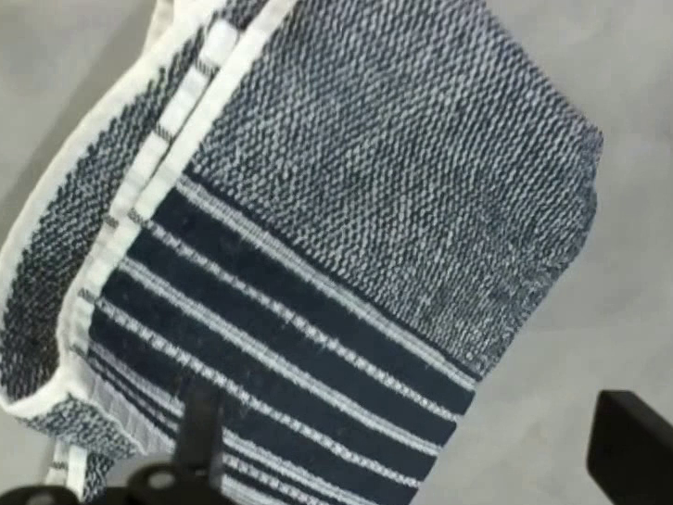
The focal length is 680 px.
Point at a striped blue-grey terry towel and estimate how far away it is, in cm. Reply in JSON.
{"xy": [298, 234], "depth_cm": 25.6}
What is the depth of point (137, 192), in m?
0.247
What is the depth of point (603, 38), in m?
0.319
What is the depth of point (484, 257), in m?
0.286
